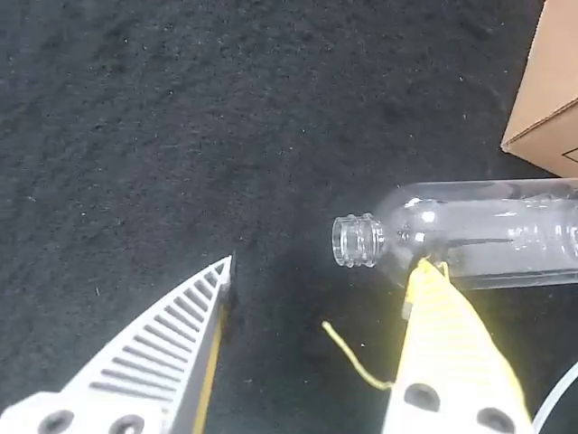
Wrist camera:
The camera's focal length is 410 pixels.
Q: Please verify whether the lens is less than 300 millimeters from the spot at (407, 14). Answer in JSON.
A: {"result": true}
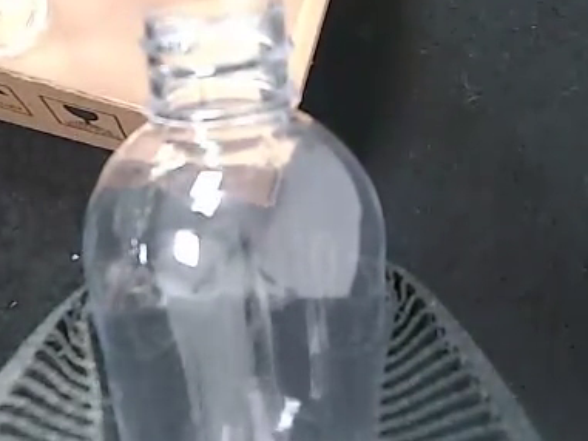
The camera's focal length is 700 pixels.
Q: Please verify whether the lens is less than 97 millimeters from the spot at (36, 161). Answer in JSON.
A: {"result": false}
